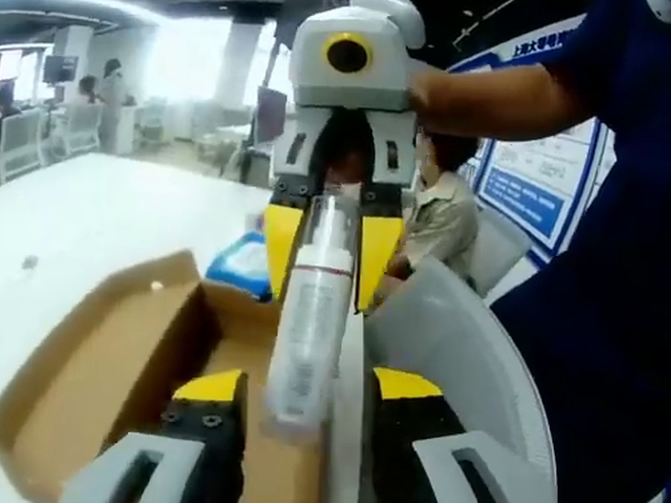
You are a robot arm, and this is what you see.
Prompt: Estimate the white bottle's real width, not how big it looks in the image. Reply in plain English.
Response: About 2.7 cm, judging by the image.

Prompt: The white bottle and the cardboard box: which one is nearer to the camera? Reply in plain English.
Response: Should be the white bottle.

